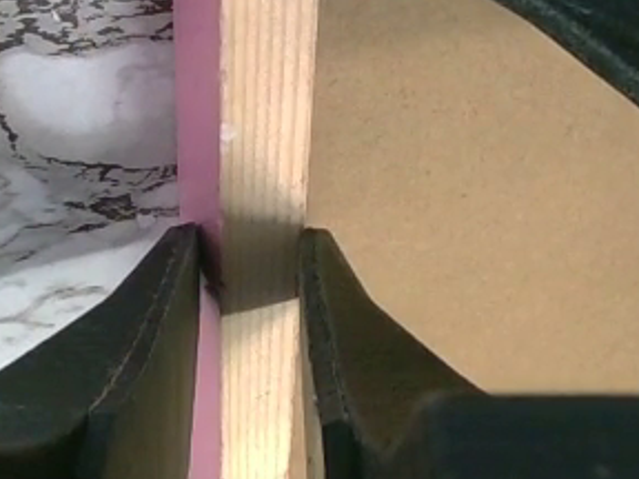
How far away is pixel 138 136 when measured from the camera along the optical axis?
0.468ft

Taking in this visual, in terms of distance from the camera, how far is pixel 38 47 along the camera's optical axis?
0.126 m

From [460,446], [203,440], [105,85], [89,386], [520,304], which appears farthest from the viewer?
[520,304]

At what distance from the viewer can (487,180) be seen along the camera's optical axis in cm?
17.9

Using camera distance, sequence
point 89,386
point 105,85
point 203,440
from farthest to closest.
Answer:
1. point 203,440
2. point 105,85
3. point 89,386

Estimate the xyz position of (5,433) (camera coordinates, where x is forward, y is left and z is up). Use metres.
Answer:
(0.066, 0.023, -0.014)

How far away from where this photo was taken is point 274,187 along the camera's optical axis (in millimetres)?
137

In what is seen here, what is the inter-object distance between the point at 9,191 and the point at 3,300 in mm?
22

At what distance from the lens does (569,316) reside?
227 mm

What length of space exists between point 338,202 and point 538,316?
81 mm

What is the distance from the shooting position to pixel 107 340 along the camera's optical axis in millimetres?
95

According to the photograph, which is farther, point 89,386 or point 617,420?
point 89,386

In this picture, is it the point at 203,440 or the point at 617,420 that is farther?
the point at 203,440

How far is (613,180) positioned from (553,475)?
0.180m

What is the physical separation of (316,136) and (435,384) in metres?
0.074

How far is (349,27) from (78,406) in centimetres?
8.4

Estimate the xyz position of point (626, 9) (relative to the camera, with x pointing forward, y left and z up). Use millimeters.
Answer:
(90, -32, 24)

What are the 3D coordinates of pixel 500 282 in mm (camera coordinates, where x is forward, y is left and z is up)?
(203, -41, -9)

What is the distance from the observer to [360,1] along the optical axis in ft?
0.453

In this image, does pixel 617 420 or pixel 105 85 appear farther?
pixel 105 85

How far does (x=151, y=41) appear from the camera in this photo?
0.440 ft

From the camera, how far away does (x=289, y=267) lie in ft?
0.488
